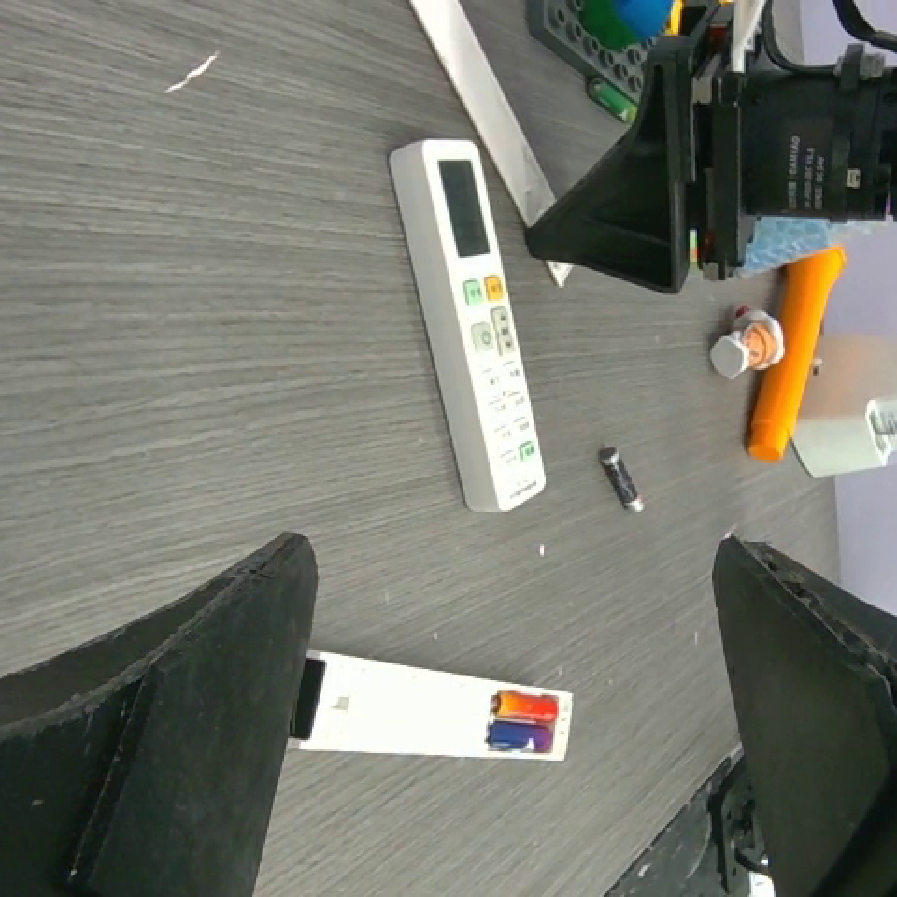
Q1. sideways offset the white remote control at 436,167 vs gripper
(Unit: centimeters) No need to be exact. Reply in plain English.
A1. The left/right gap between the gripper fingers and the white remote control at 436,167 measures 4 centimeters left.

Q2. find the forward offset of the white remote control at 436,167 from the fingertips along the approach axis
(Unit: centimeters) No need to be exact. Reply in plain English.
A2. The approach depth from the fingertips to the white remote control at 436,167 is about 20 centimeters.

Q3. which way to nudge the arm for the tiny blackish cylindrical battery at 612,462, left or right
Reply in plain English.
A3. Measured against the claw, the tiny blackish cylindrical battery at 612,462 lies right.

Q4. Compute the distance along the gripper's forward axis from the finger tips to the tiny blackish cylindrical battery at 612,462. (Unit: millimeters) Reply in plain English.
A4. The fingertips would come level with the tiny blackish cylindrical battery at 612,462 after a forward move of 192 millimeters.

